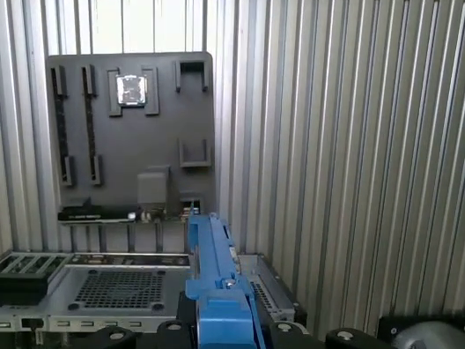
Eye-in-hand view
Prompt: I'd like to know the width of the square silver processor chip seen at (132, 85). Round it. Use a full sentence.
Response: The estimated width of the square silver processor chip seen at (132, 85) is 4 cm.

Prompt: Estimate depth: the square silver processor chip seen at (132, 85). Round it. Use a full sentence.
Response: From the lens, the square silver processor chip seen at (132, 85) is about 42 cm away.

